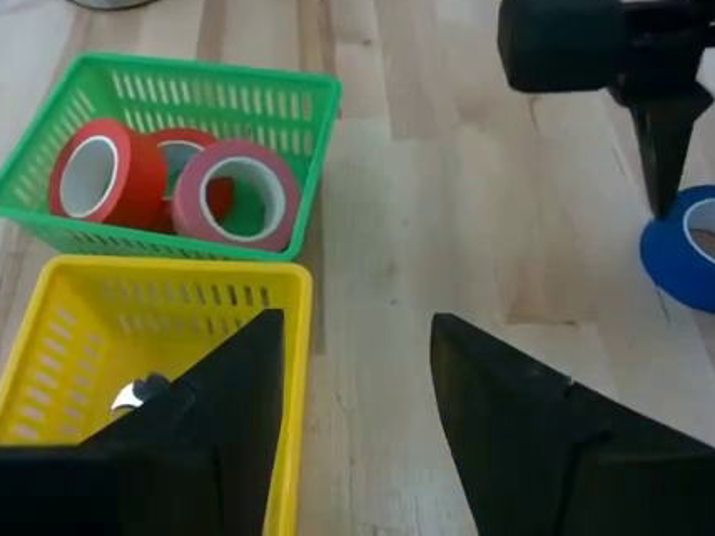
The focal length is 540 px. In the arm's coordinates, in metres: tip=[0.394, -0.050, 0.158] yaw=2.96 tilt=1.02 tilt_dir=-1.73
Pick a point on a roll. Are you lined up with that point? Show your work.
Roll: at (674, 262)
Spot straight below the gripper: (346, 504)
Error right in the picture ≈ 0.161 m
Error up in the picture ≈ 0.099 m
Picture right, in the arm's axes = (cos(yaw), sin(yaw)) = (cos(2.96), sin(2.96)) = (-0.984, 0.181)
Picture up, in the arm's axes = (-sin(yaw), cos(yaw)) = (-0.181, -0.984)
Move = error right · picture right + error up · picture up = 0.161 · (-0.984, 0.181) + 0.099 · (-0.181, -0.984) = (-0.176, -0.068) m
Goal = tip + move = (0.394, -0.050) + (-0.176, -0.068) = (0.218, -0.118) m
Length of the move = √((-0.176)² + (-0.068)²) = 0.189 m
Lined up (within 0.02 m)? 0.189 ≥ 0.02, so no
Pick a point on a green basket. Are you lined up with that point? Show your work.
Green basket: at (296, 94)
Spot straight below the gripper: (346, 504)
Error right in the picture ≈ -0.020 m
Error up in the picture ≈ 0.184 m
Picture right, in the arm's axes = (cos(yaw), sin(yaw)) = (cos(2.96), sin(2.96)) = (-0.984, 0.181)
Picture up, in the arm's axes = (-sin(yaw), cos(yaw)) = (-0.181, -0.984)
Move = error right · picture right + error up · picture up = -0.020 · (-0.984, 0.181) + 0.184 · (-0.181, -0.984) = (-0.014, -0.185) m
Goal = tip + move = (0.394, -0.050) + (-0.014, -0.185) = (0.380, -0.235) m
Length of the move = √((-0.014)² + (-0.185)²) = 0.186 m
Lined up (within 0.02 m)? 0.186 ≥ 0.02, so no
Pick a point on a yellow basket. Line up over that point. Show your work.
Yellow basket: at (62, 351)
Spot straight below the gripper: (346, 504)
Error right in the picture ≈ -0.120 m
Error up in the picture ≈ 0.052 m
Picture right, in the arm's axes = (cos(yaw), sin(yaw)) = (cos(2.96), sin(2.96)) = (-0.984, 0.181)
Picture up, in the arm's axes = (-sin(yaw), cos(yaw)) = (-0.181, -0.984)
Move = error right · picture right + error up · picture up = -0.120 · (-0.984, 0.181) + 0.052 · (-0.181, -0.984) = (0.109, -0.073) m
Goal = tip + move = (0.394, -0.050) + (0.109, -0.073) = (0.503, -0.123) m
Length of the move = √(0.109² + (-0.073)²) = 0.131 m
Lined up already (within 0.02 m)? 0.131 ≥ 0.02, so no
